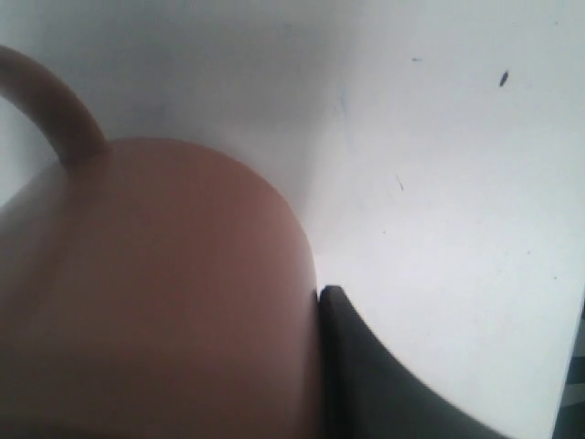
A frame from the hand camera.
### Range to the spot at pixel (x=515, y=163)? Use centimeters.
14.3 cm

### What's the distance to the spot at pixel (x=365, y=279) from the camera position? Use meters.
0.151 m

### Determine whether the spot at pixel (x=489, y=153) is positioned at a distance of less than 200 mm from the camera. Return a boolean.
true

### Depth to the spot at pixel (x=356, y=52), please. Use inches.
5.1 in

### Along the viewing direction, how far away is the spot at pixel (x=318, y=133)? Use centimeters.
13.6 cm

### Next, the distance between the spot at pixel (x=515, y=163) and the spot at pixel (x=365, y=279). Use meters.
0.060 m

